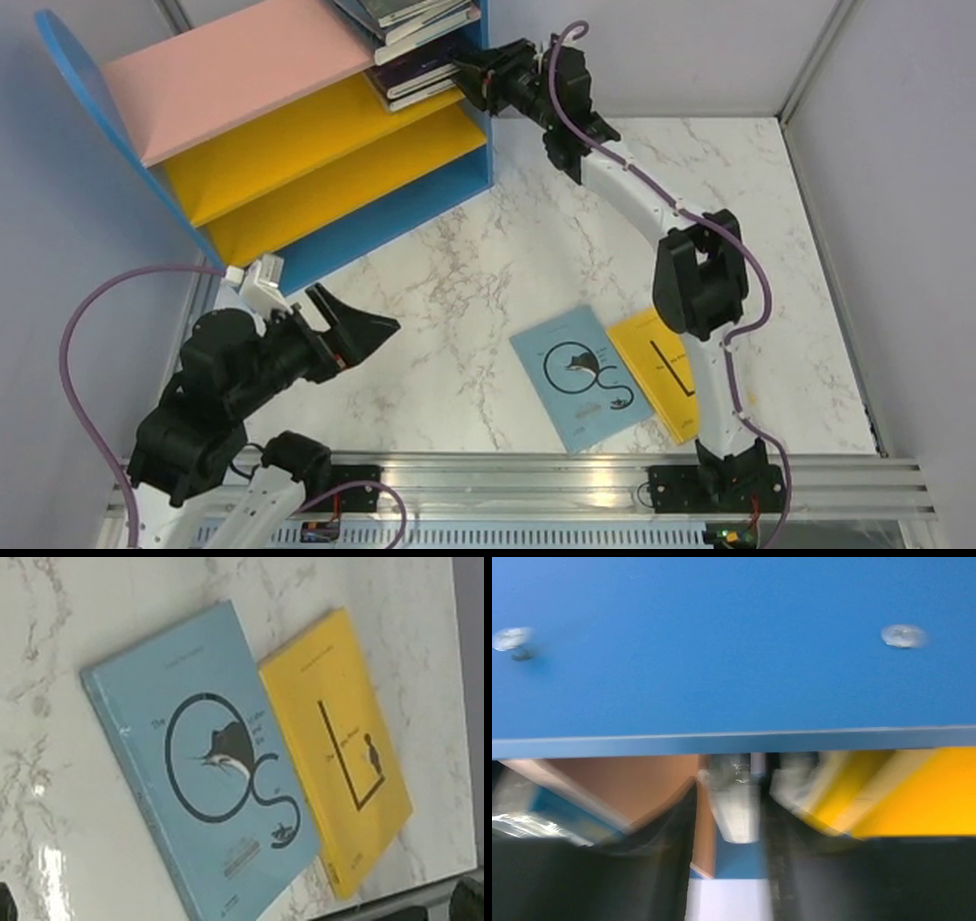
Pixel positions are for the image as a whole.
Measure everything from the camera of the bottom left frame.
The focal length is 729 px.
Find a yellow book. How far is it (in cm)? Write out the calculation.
Location: (346, 747)
Edges: (301, 633), (378, 858)
Size in pixels = √((378 − 301)² + (858 − 633)²) = 238 px
Physical size ≈ 21.6 cm
Depth = focal length × physical size ÷ size in pixels = 729 × 21.6 ÷ 238 = 66.2 cm
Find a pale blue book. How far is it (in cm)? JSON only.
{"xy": [210, 771], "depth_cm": 50.8}
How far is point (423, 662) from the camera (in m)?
0.792
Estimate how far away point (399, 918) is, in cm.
69.5
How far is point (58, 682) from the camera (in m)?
0.433
